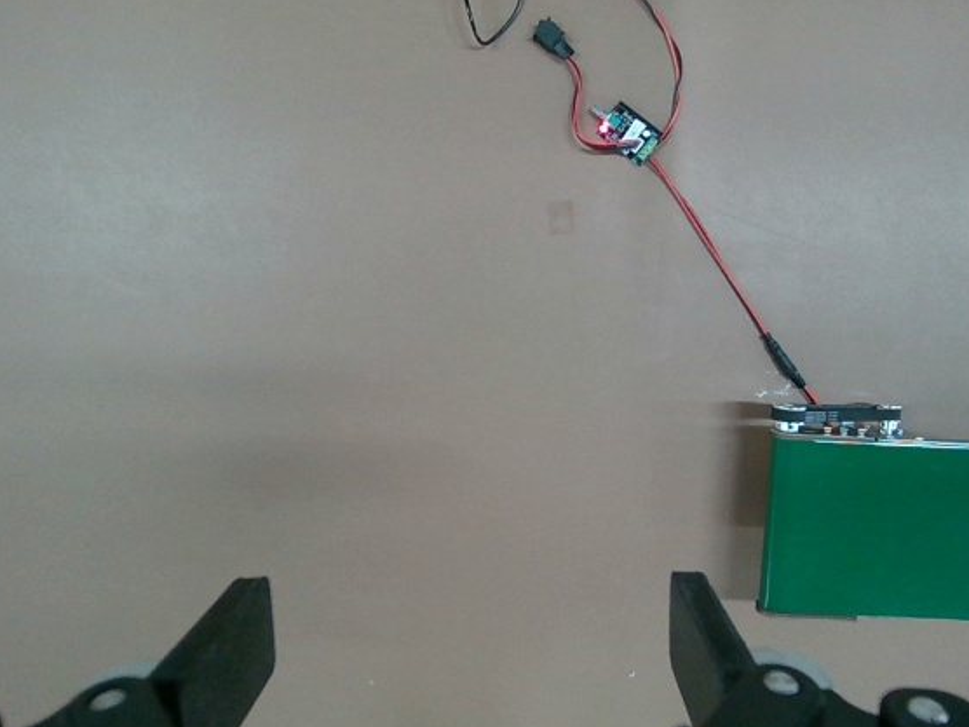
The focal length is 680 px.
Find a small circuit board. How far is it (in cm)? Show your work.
Position in the image: (623, 126)
Edges: (597, 108), (652, 151)
Apparent size = sqrt((652 - 597)^2 + (151 - 108)^2) = 70 px
Real size: about 6.2 cm
Depth = focal length * real size / apparent size = 680 * 6.2 / 70 = 60.2 cm
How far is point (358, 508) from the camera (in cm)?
62.7
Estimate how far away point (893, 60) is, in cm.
59.4
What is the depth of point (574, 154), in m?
0.60
